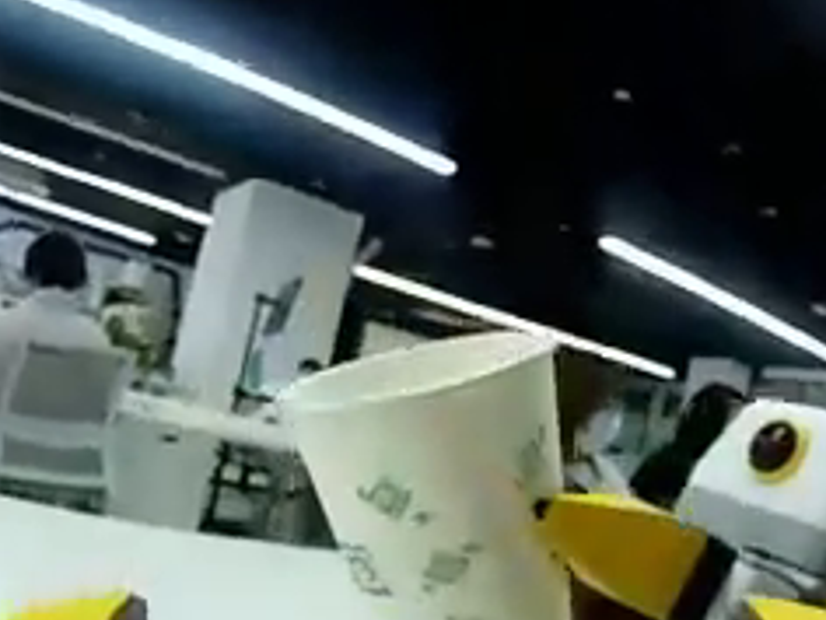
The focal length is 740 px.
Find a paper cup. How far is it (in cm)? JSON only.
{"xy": [428, 443], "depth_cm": 15.8}
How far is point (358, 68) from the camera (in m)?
3.594
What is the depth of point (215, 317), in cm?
490.5
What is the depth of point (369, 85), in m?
3.740
